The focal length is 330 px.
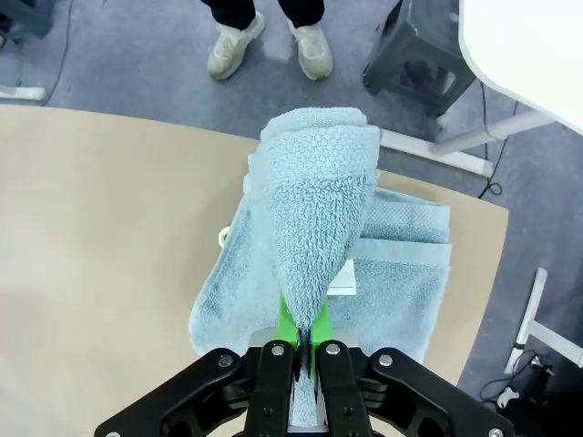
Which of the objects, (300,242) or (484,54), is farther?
(484,54)

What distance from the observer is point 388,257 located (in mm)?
262

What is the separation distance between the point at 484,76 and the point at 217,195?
0.300 metres

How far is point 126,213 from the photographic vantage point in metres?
0.288

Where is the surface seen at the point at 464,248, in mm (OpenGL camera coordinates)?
(163, -22, -285)

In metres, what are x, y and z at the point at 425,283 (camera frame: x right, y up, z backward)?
(0.111, -0.049, -0.260)

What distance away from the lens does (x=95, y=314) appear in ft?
0.973

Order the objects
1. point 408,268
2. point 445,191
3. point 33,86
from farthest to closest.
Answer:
point 33,86
point 445,191
point 408,268

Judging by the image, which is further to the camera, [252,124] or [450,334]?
[252,124]

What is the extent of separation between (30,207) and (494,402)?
5.857 ft

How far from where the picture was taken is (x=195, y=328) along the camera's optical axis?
0.260 meters

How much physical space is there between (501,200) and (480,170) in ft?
0.564

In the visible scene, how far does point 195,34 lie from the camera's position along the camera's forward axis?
1126 mm

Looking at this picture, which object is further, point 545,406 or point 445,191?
point 545,406

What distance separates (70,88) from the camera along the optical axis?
114.4 cm

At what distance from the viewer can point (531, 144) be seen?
112.5 centimetres

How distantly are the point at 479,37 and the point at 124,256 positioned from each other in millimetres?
436

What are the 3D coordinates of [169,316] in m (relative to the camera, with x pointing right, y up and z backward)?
(-0.119, -0.087, -0.294)

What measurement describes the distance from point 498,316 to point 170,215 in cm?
138.6

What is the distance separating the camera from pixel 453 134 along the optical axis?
1134 millimetres

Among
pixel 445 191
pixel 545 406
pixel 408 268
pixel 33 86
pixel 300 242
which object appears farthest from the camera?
pixel 33 86

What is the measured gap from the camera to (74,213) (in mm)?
290

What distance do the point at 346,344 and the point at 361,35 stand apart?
1.295m
